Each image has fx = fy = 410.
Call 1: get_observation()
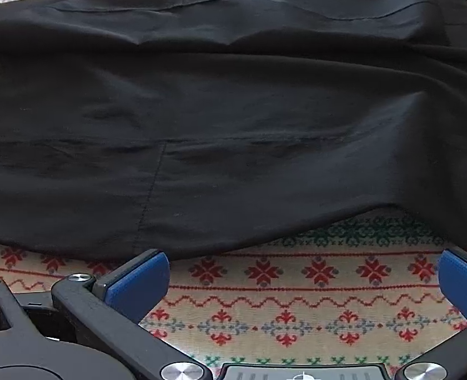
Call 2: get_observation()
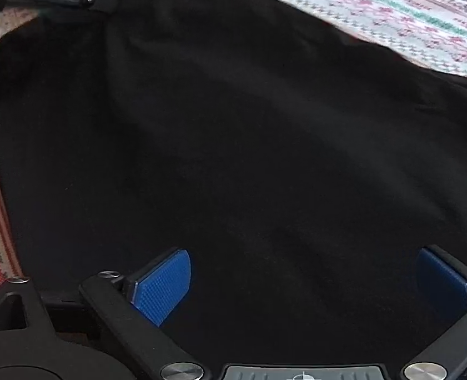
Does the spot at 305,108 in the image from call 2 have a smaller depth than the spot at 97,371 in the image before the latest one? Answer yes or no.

no

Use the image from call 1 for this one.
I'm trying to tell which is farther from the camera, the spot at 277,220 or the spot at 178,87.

spot at 178,87

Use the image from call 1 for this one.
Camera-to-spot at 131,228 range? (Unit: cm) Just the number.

21

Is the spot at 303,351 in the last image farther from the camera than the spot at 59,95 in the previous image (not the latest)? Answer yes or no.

no

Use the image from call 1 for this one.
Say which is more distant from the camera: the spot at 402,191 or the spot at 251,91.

spot at 251,91

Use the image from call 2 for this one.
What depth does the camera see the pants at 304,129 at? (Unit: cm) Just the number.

23

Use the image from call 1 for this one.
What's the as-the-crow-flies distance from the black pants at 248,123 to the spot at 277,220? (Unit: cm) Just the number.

9

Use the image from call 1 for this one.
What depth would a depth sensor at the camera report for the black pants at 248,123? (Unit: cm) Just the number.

27

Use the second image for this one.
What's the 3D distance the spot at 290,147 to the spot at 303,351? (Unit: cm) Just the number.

11

